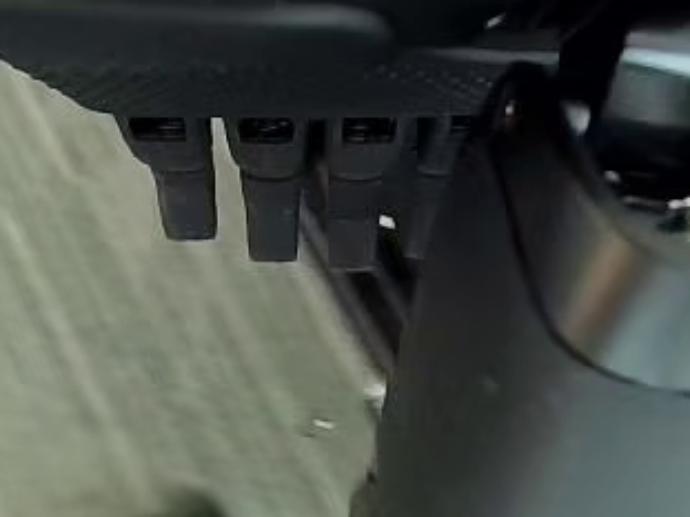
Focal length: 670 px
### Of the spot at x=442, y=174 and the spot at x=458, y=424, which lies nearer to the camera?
The spot at x=458, y=424, I think.

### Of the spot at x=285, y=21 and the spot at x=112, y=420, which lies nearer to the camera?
The spot at x=285, y=21, I think.

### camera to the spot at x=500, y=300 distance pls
Close to 0.063 m.

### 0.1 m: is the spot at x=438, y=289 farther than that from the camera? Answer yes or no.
No.

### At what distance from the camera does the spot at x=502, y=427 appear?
0.066 m from the camera.

